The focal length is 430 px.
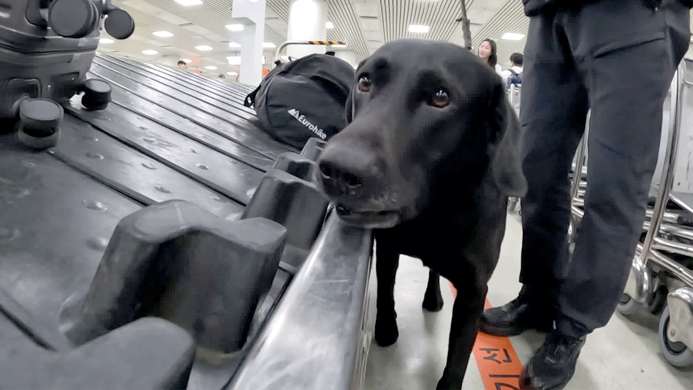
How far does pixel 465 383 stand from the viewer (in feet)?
4.45

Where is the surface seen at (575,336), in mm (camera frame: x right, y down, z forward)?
(700, 430, 1303)

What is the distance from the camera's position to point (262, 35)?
6.52m

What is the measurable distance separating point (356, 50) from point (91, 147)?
734 inches

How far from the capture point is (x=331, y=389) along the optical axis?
324 mm

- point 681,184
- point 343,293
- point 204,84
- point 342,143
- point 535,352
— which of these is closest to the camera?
point 343,293

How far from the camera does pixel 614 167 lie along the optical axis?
1187 millimetres

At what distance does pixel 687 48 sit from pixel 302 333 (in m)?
1.46

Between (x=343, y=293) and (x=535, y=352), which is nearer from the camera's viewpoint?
(x=343, y=293)

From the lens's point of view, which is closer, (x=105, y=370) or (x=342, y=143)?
(x=105, y=370)

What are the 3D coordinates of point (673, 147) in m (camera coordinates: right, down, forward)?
(1.29, -0.19, 1.69)

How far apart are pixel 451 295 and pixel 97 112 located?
5.24 feet

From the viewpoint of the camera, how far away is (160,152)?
47.8 inches

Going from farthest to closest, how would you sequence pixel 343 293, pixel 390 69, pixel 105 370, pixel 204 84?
1. pixel 204 84
2. pixel 390 69
3. pixel 343 293
4. pixel 105 370

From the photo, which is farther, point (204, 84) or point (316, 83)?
point (204, 84)

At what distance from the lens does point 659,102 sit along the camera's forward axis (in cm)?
116

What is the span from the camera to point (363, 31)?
14398 millimetres

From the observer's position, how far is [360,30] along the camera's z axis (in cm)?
1440

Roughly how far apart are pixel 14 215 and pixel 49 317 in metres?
0.27

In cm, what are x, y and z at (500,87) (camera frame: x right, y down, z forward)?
(37, -26, 103)

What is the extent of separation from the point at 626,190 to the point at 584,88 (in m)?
0.37

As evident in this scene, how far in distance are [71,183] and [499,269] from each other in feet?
6.87

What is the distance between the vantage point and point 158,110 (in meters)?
1.77
